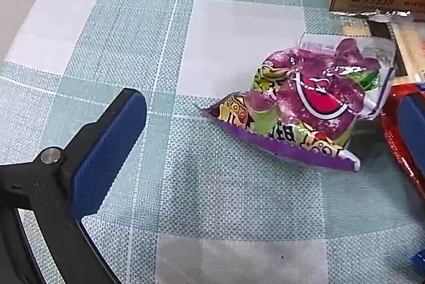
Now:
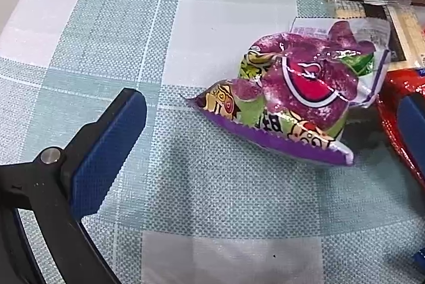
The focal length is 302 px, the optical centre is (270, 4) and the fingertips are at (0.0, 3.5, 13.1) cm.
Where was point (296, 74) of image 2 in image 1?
[308, 89]
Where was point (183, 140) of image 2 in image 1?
[197, 148]
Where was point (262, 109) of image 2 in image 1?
[276, 120]
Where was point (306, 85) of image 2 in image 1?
[317, 99]
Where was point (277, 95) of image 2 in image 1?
[291, 108]
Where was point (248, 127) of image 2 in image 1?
[262, 136]
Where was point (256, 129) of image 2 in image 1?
[270, 138]
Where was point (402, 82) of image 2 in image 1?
[403, 93]
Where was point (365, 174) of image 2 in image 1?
[367, 181]
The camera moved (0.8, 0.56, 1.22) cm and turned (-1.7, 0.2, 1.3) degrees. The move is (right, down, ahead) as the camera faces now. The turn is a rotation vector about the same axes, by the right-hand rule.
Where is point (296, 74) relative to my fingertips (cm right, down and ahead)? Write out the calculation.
Match in image 1: (308, 89)
Lens distortion: too large to triangulate
Estimated depth ≈ 14.4 cm
Right of the camera = (x − centre x) × depth ÷ focal length = (296 − 270) × 14.4 ÷ 302 = 1.2 cm
Down from the camera = (y − centre y) × depth ÷ focal length = (74 − 4) × 14.4 ÷ 302 = 3.3 cm
Offset = (right, down, depth) − fingertips = (1.2, 3.3, 14.4) − (0.0, 3.5, 13.1) = (1.2, -0.2, 1.3) cm
Would closing now pinch that exact spot? maybe
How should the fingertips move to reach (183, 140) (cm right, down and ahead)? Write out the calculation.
Match in image 1: (197, 148)
Lens distortion: too large to triangulate
Estimated depth ≈ 17.5 cm
Right of the camera ≈ -5.6 cm
Down from the camera ≈ 8.8 cm
Offset = (right, down, depth) − fingertips = (-5.6, 8.8, 17.5) − (0.0, 3.5, 13.1) = (-5.6, 5.3, 4.4) cm
Would closing now pinch that exact spot? no
